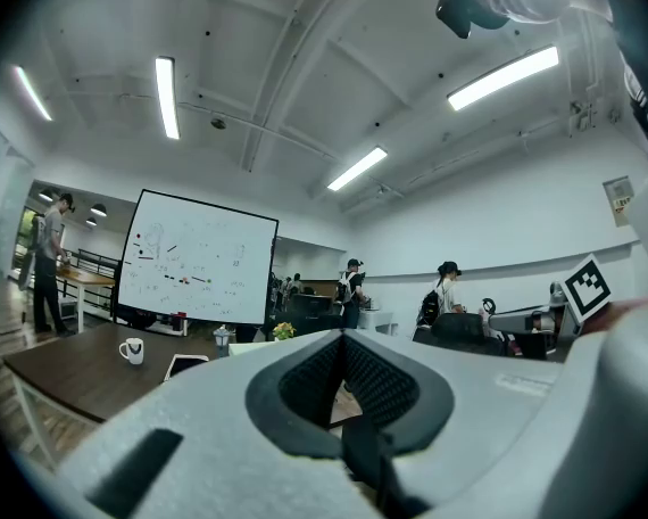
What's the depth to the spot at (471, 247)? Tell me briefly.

Somewhere near 6.5 feet.

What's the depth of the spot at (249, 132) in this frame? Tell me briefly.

Depth: 7.4 feet.

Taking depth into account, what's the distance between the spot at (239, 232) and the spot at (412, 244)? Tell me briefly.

Looks like 9.1 feet.

